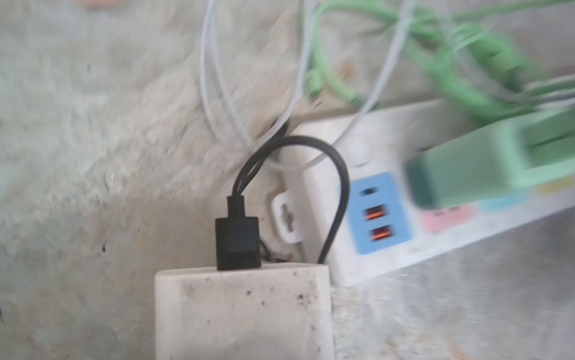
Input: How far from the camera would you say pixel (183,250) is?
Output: Pixel (183,250) appears at a camera distance of 135 mm.
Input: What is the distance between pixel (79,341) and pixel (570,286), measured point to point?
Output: distance from pixel (79,341) to pixel (570,286) is roughly 318 mm
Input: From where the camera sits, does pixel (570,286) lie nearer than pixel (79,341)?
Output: no
